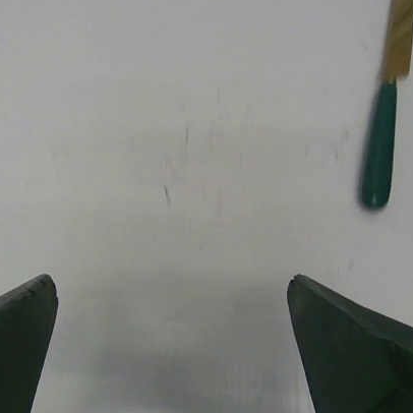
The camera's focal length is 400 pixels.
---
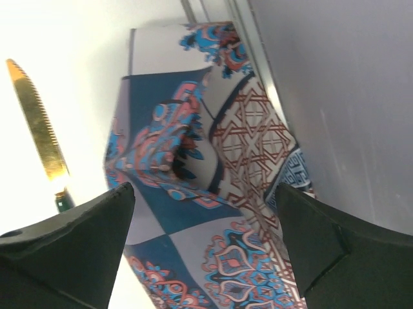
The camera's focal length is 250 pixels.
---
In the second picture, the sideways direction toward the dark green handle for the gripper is left.
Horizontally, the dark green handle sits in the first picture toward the right.
